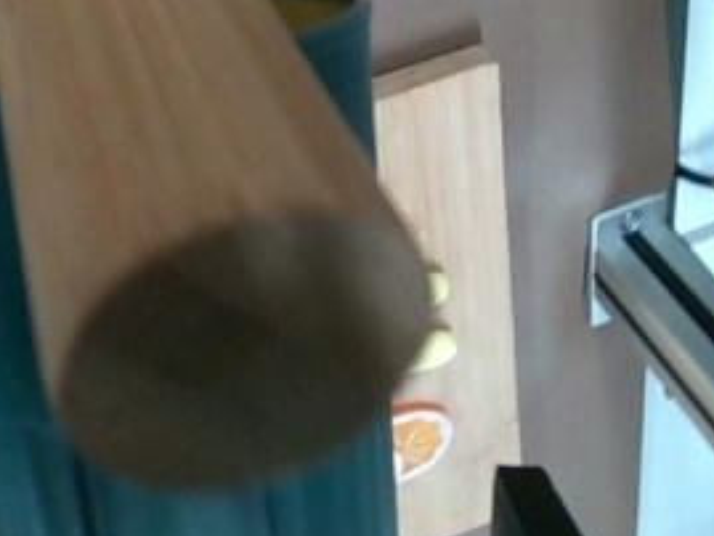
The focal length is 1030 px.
3D distance between the point at (484,420) and the point at (118,35) - 0.52 metres
measured distance the point at (306,351) to the point at (391,102) - 0.36 metres
camera distance difference the point at (391,102) vs the point at (303,407) - 0.35 metres
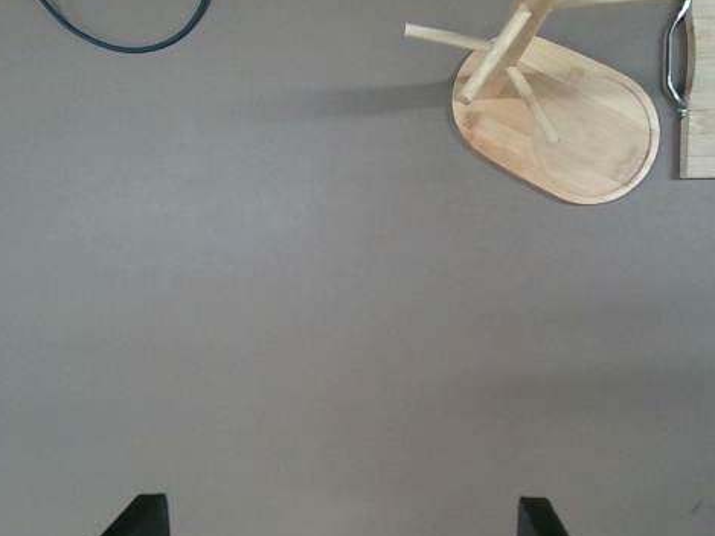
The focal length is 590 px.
3D distance between the point at (484,404) and the point at (203,159) - 0.40 metres
measured distance the point at (554,201) to the point at (567,504) - 0.33 metres
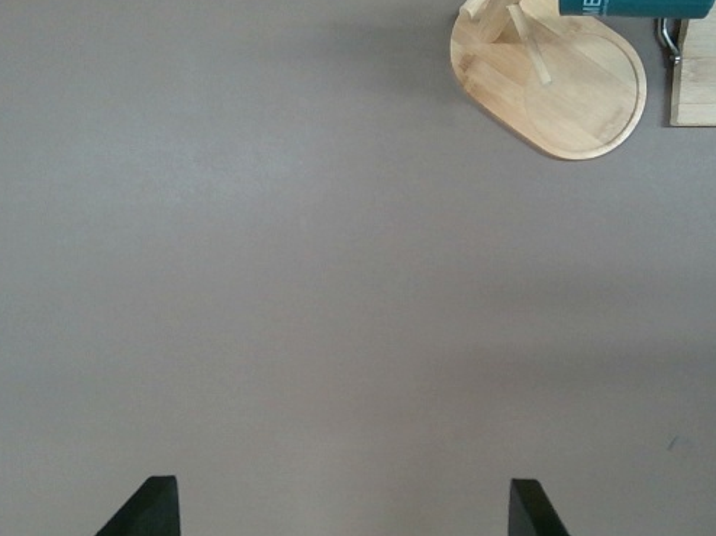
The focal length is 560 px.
3D distance between the point at (345,96) and the point at (16,25) - 0.36 metres
measured distance the point at (460,435) to the point at (689,510) - 0.29 metres
